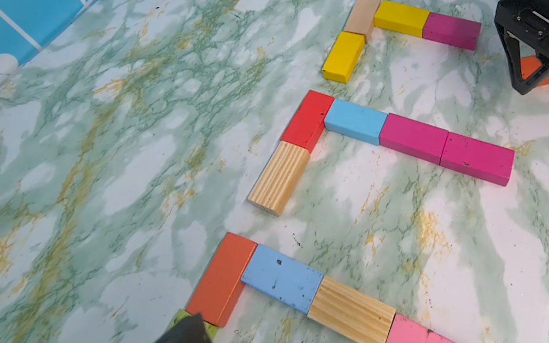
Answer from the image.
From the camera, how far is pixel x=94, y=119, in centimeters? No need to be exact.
46
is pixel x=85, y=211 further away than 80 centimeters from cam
No.
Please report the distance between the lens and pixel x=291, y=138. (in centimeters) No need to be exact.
35
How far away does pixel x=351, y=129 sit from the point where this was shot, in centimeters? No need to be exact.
34
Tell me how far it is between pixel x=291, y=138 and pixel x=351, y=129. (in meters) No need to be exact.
0.06
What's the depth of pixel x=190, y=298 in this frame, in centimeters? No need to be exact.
33
